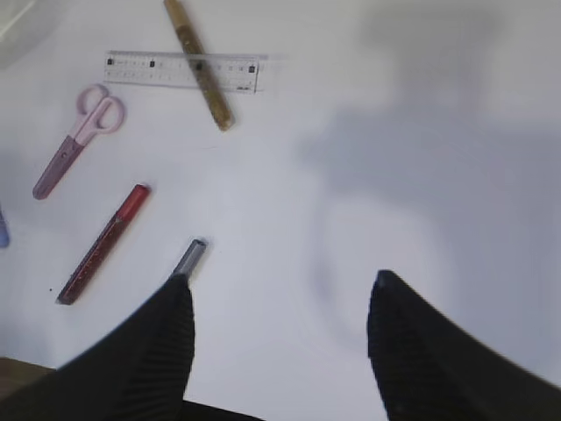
Estimate the left/right move needed to align the gripper with the red glue stick. Use centimeters. A rough figure will do. Use signs: + is left. Answer: 15
Project the fingertip-to-red glue stick vector onto the approach axis: how long is it in centimeters? A rough figure will do. Answer: 23
